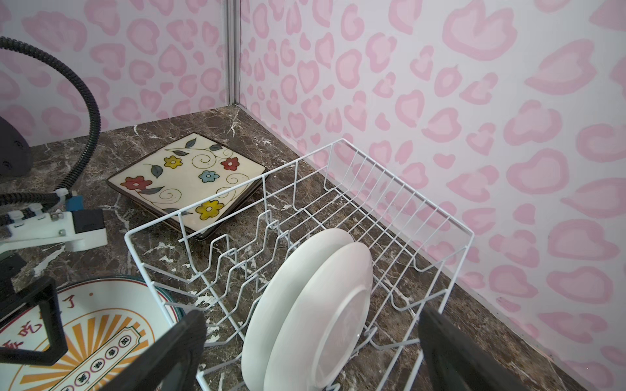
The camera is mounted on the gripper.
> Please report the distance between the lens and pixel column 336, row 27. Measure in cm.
47.2 centimeters
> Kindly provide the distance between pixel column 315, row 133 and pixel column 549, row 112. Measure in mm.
452 millimeters
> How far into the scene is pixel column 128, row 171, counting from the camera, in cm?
41.2 centimeters
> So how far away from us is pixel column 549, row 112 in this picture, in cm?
32.1 centimeters
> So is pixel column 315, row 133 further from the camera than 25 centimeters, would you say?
yep
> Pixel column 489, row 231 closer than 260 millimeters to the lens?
nope
